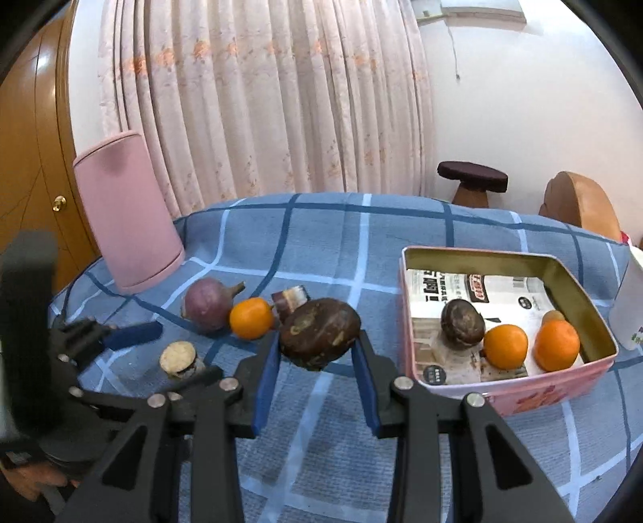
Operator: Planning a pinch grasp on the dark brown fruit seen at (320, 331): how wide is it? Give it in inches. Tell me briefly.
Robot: The dark brown fruit seen at (320, 331) is roughly 1.5in across.
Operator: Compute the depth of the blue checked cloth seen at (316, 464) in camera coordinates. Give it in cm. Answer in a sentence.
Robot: The range from the camera to the blue checked cloth seen at (316, 464) is 11.8cm.
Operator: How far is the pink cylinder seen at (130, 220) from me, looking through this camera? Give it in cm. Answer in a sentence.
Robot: The pink cylinder seen at (130, 220) is at a depth of 26.5cm.
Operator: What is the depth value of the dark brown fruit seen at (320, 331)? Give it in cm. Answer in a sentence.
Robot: In camera coordinates, the dark brown fruit seen at (320, 331) has a depth of 10.5cm.
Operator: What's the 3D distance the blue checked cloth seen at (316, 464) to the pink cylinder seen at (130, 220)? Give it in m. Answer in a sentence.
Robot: The distance from the blue checked cloth seen at (316, 464) to the pink cylinder seen at (130, 220) is 0.350m.
